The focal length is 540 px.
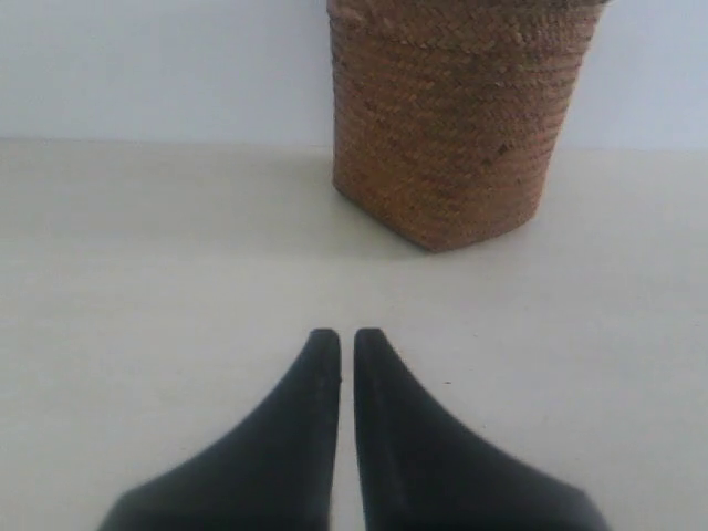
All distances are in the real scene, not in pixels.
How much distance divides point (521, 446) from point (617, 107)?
1.698ft

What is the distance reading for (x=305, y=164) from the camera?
63.2cm

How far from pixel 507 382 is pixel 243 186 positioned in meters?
0.336

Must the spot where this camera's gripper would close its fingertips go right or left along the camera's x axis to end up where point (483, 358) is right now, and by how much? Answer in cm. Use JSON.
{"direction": "right", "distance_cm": 9.3}

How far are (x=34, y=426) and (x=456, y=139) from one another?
0.348 m

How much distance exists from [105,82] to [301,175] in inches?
9.19

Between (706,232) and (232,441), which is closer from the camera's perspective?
(232,441)

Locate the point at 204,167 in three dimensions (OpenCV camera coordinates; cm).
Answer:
(-16.3, -8.1, 60.4)

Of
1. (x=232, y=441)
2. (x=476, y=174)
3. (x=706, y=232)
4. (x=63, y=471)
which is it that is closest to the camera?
(x=232, y=441)

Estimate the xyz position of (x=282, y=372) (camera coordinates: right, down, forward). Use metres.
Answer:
(-0.047, 0.089, 0.367)

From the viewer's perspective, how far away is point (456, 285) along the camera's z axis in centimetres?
46.1

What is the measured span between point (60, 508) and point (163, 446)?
0.056 m

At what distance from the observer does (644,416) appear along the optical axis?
1.179 feet

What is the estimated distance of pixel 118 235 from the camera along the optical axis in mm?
483

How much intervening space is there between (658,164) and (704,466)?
473 mm

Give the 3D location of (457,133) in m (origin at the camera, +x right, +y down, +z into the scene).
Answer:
(0.084, -0.085, 0.434)

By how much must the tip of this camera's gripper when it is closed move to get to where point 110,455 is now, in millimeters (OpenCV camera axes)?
(-137, 88, 189)

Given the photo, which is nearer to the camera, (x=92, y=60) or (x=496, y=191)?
(x=496, y=191)

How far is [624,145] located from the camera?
72.8cm

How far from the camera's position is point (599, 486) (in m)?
0.316

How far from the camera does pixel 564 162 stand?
688mm

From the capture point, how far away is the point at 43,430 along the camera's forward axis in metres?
0.317

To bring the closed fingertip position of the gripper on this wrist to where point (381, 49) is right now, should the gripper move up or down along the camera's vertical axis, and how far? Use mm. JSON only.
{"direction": "up", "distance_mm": 182}

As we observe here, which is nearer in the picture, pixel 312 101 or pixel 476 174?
pixel 476 174

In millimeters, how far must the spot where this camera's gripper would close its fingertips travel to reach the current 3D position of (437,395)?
258

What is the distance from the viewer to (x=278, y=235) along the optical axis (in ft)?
1.652

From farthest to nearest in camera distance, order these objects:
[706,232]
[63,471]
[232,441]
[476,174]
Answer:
[706,232] → [476,174] → [63,471] → [232,441]
